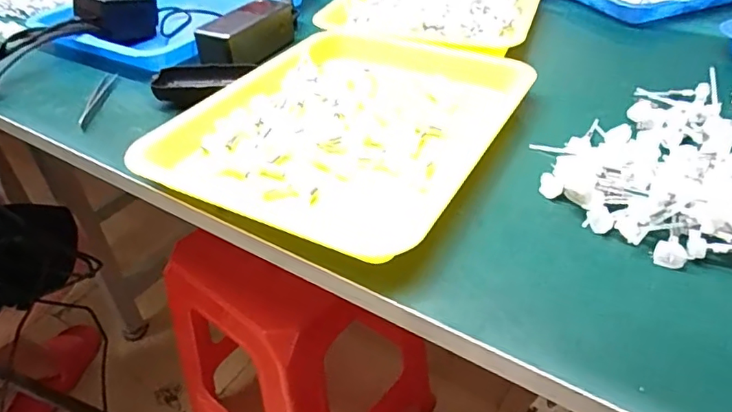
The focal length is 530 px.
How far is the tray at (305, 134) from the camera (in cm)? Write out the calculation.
Opposite edges: (129, 147), (489, 147)
Actual span across the line of sight ≈ 33.3 cm
Span in the image = 489 − 129 = 360 px
Distance = focal length × actual span ÷ span in the image = 530 × 33.3 ÷ 360 = 49.0 cm
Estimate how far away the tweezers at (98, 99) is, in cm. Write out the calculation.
Opposite edges: (115, 74), (79, 126)
Actual span across the line of sight ≈ 6.9 cm
Span in the image = √((115 − 79)² + (126 − 74)²) = 63 px
Distance = focal length × actual span ÷ span in the image = 530 × 6.9 ÷ 63 = 58.0 cm
